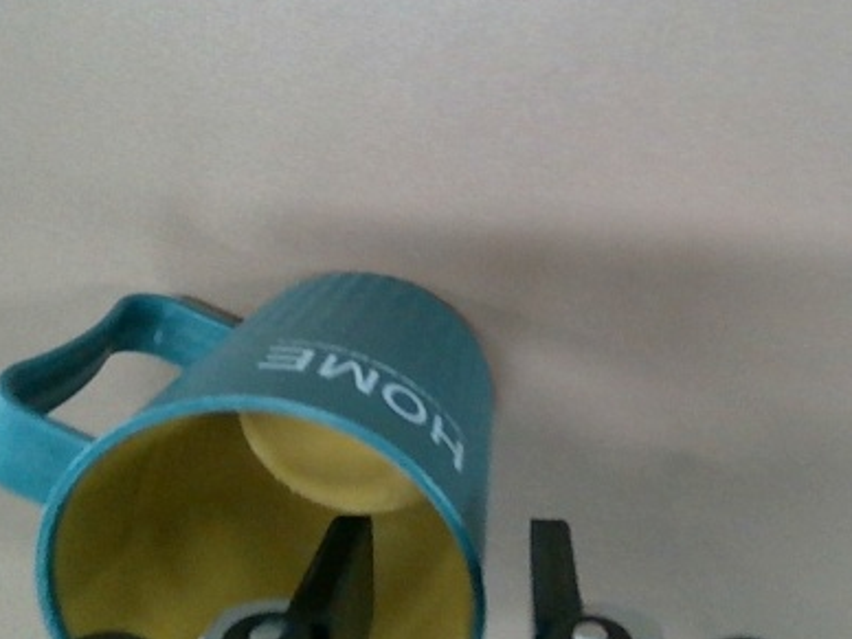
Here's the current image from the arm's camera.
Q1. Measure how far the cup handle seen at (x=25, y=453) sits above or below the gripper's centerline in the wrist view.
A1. 21 millimeters up

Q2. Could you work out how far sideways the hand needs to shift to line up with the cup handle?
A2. 85 millimeters to the left

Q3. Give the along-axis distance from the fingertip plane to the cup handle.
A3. about 5 millimeters

